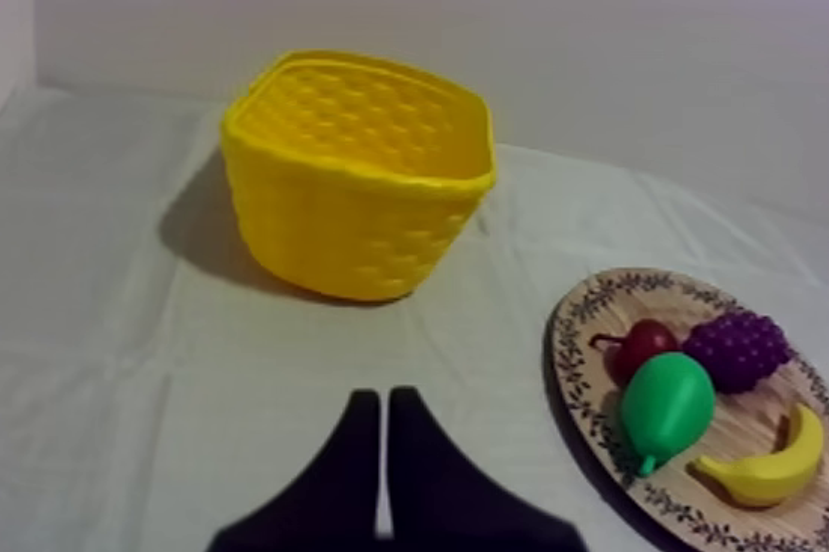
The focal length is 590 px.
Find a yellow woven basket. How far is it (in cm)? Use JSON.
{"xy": [356, 136], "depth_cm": 56.7}
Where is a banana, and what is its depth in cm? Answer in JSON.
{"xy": [761, 478], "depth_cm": 31.8}
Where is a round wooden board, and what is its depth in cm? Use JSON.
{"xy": [789, 534], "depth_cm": 30.8}
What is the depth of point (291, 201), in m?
0.367
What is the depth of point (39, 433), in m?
0.288
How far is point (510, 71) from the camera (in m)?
0.657
